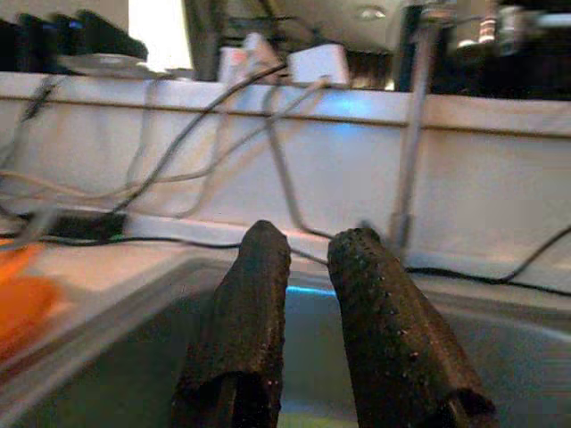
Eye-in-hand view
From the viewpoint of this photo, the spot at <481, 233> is 0.461 m away.
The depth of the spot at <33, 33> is 0.601 m.
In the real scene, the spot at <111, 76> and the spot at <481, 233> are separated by 0.542 m, point to point.
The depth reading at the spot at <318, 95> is 0.447 m.
